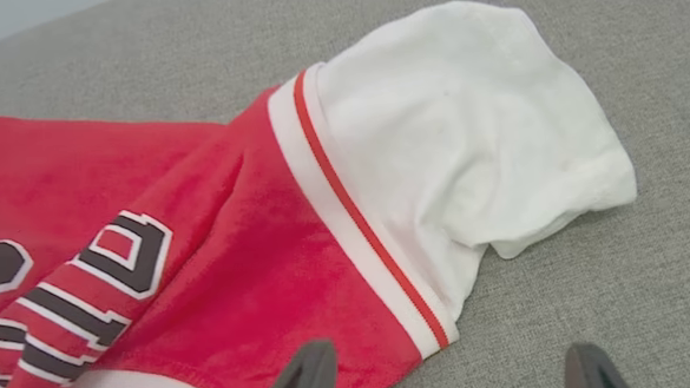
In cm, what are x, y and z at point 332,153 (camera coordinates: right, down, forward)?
(-0.4, -1.4, 20.9)

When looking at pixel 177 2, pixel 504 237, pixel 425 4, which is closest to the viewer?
pixel 504 237

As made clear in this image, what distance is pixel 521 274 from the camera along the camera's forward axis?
20.1 centimetres

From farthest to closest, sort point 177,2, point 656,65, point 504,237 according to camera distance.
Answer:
point 177,2 > point 656,65 > point 504,237

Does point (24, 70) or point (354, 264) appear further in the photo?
point (24, 70)

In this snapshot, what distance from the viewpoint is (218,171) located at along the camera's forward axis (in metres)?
0.218

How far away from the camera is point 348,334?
0.193 m

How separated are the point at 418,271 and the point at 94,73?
244mm

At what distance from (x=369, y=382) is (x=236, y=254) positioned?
64 mm

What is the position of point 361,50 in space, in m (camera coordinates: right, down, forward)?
(0.007, -0.051, 0.217)

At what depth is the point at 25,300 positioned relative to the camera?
20.4 centimetres

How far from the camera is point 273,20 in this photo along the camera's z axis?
13.67 inches

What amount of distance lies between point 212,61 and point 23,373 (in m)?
0.190

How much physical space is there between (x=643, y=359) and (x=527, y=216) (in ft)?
0.196

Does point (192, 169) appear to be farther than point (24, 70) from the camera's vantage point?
No

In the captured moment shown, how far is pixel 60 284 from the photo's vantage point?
0.204 m

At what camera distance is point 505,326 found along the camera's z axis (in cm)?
19.1

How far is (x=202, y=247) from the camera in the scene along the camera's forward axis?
211mm

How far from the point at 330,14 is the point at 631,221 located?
20.4cm

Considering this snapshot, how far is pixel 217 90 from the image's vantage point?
31.4cm

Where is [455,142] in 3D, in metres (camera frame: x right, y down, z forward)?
(0.038, -0.018, 0.201)

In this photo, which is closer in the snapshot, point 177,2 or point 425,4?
point 425,4

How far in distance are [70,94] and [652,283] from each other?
0.311 meters
